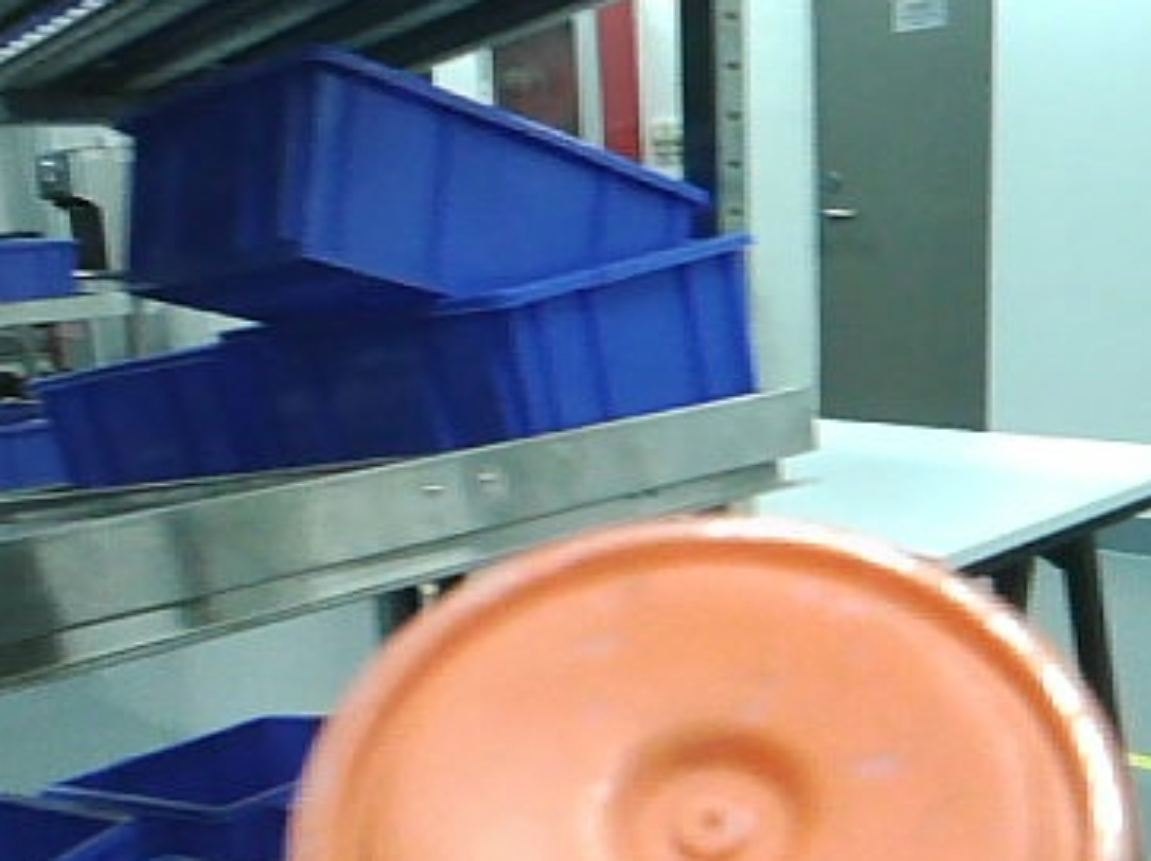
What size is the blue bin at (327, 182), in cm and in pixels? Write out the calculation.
Actual span ~ 39.7 cm
Endpoints: (132, 207), (595, 148)
Apparent span = sqrt((595 - 132)**2 + (207 - 148)**2) = 467 px
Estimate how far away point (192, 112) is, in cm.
123.7
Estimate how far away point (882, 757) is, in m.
0.09
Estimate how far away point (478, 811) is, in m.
0.09
